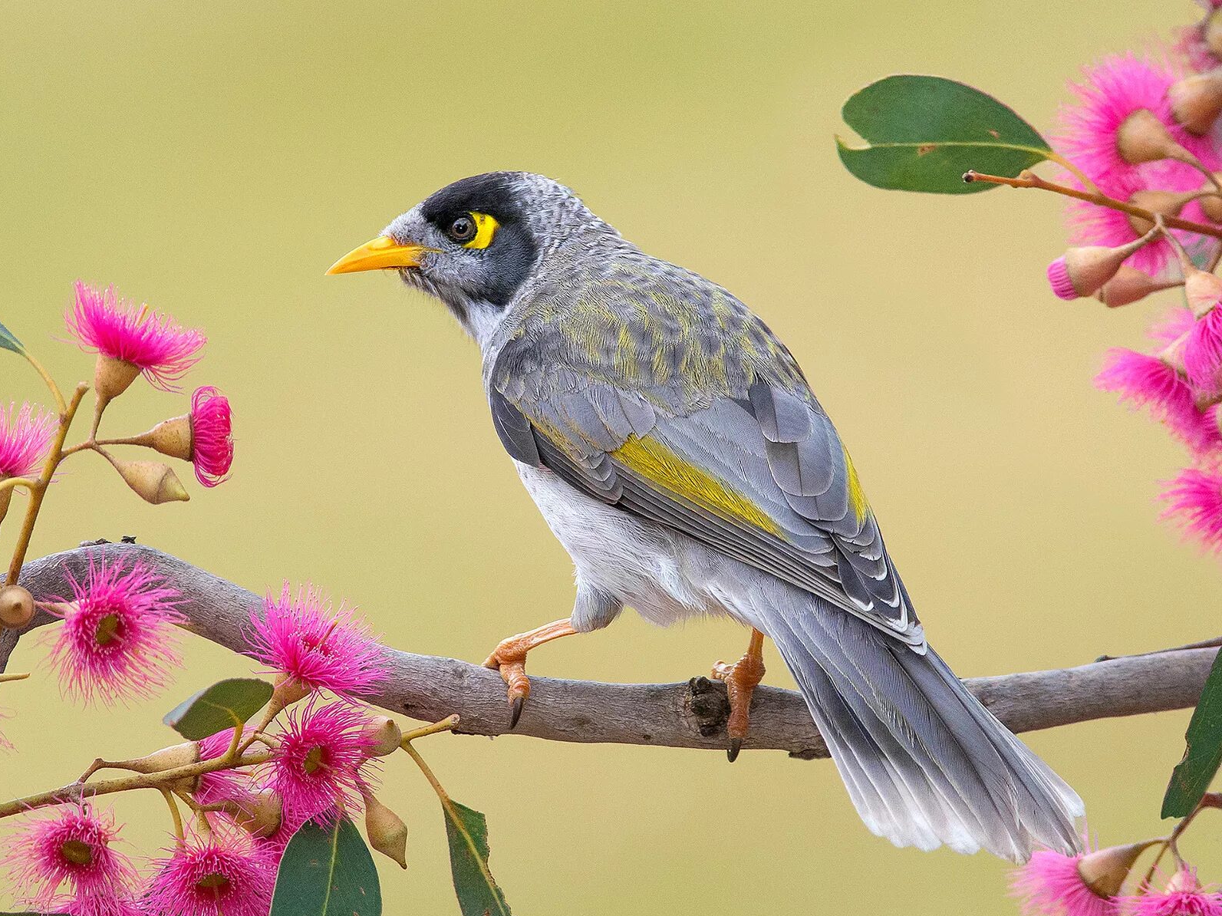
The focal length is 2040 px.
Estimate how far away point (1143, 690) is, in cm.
47.1
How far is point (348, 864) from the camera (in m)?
0.380
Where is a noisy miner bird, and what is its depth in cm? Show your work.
Position in the image: (713, 499)
Endpoints: (437, 192), (1021, 858)
Size in pixels = sqrt((1021 - 437)^2 + (858 - 192)^2) = 886 px
Actual size ≈ 23.5 cm
Distance from the camera = focal length * actual size / size in pixels = 2040 * 23.5 / 886 = 54.1 cm
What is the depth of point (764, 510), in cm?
51.7
